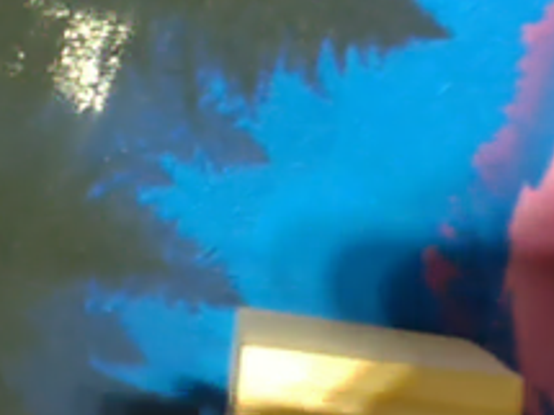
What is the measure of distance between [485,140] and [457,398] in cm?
8.4

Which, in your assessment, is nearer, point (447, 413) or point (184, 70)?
point (447, 413)

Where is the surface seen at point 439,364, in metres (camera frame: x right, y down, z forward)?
(0.035, 0.034, 0.262)

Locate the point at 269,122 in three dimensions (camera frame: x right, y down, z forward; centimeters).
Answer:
(-0.2, -2.3, 31.1)

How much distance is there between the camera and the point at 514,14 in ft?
1.034

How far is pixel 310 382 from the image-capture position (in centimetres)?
25.5

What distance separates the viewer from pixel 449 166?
315 mm

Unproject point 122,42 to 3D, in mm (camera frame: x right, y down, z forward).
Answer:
(-41, -44, 307)

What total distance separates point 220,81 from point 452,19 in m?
0.063

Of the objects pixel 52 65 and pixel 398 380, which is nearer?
pixel 398 380

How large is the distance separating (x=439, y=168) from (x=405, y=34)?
0.037m

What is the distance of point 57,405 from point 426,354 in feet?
0.325

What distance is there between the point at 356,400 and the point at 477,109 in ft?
0.318

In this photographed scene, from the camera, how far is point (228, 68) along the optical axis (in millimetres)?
310

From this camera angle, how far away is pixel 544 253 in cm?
31.7

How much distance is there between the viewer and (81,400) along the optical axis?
309mm

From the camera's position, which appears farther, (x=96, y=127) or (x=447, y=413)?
(x=96, y=127)

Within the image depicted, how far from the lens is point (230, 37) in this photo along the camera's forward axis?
31.0cm

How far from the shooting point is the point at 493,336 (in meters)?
0.316

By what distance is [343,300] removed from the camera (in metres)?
0.313

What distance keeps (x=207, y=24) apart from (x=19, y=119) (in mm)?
57
